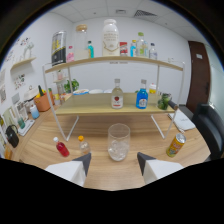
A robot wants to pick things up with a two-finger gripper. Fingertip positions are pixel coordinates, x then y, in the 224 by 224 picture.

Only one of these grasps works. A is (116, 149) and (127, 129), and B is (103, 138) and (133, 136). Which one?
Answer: B

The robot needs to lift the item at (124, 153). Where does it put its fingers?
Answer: [[105, 136], [132, 137]]

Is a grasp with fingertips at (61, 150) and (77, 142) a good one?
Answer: No

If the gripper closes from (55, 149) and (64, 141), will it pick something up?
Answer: Yes

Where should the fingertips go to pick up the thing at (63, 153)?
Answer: [[54, 147], [64, 142]]

